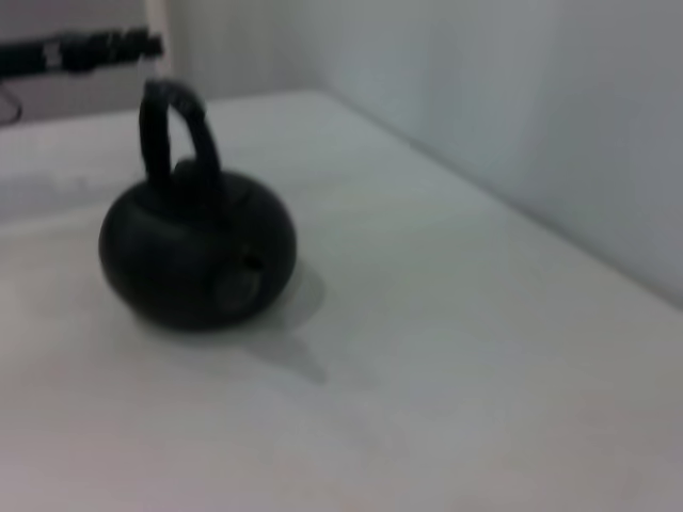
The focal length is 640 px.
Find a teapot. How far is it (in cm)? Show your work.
Position in the image: (196, 257)
Edge pixels: (127, 190), (296, 242)
Apparent span = √((296 − 127)² + (242 − 190)²) = 177 px
Actual span ≈ 11.5 cm
Distance from the camera = focal length × actual span ÷ apparent span = 640 × 11.5 ÷ 177 = 41.6 cm
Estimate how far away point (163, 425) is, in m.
0.366
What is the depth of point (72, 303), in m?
0.464
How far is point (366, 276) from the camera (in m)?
0.495
